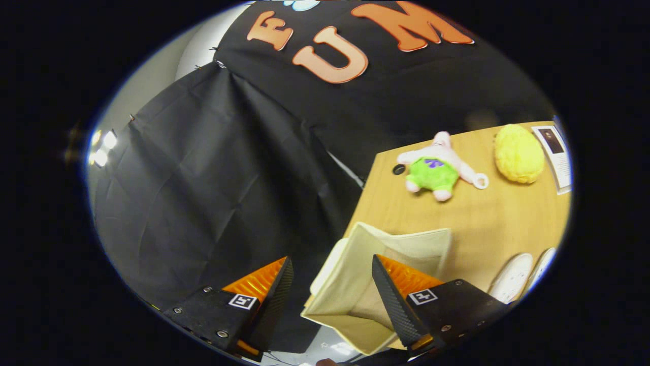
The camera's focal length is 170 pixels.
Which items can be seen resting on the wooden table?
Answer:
A plush toy, a fluffy rounded object, a fabric bin and a pair of shoes.
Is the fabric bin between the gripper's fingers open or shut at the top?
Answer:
The fabric bin is open at the top.
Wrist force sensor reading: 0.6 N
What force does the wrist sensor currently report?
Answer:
The wrist sensor reports a force of 0.6 N.
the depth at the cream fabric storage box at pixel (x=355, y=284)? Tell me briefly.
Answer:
Depth: 33.9 cm.
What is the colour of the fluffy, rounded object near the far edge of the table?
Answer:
The fluffy, rounded object is yellow.
